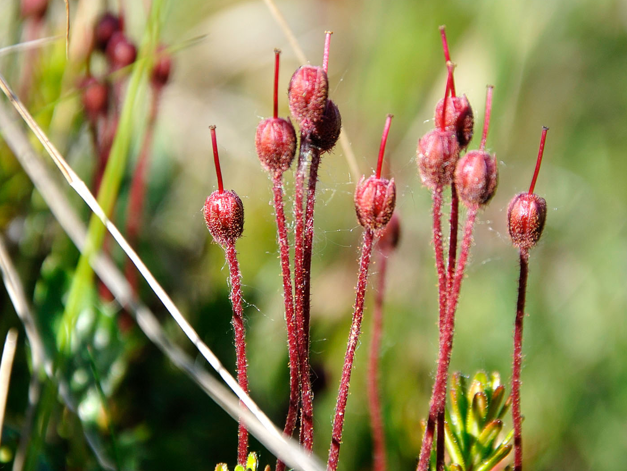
Q: How far back from the lens is the hairy red stalk at [234, 303]? Use cm.
A: 9.4 cm
Q: How far is the hairy plant stem at [301, 293] from point [230, 381]? Use cm.
A: 1.0 cm
Q: Checking: how far is the hairy plant stem at [301, 293] from my camera right now? Use cm.
A: 9.4 cm
Q: Depth to the reddish bud at [528, 209], please. Use cm.
A: 9.4 cm
Q: Taking depth into account, what's the distance between point [83, 469] and the reddish bud at [528, 209]? Use cm.
A: 5.8 cm
Q: Compare the depth of point [163, 460] and point [230, 381]; which is closer to the camera?
A: point [230, 381]
